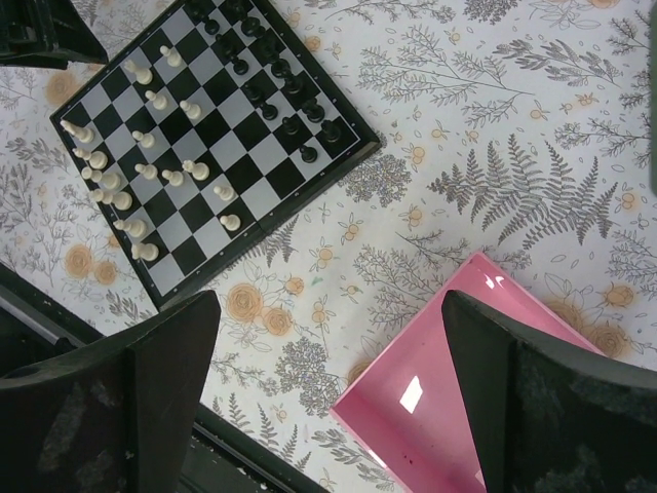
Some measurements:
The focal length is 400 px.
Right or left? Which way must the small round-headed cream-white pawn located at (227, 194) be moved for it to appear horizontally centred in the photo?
right
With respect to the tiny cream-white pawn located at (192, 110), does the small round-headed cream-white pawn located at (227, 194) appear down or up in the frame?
down
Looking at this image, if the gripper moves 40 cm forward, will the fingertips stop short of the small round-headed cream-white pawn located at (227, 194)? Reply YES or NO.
NO
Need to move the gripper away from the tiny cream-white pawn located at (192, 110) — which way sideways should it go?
right
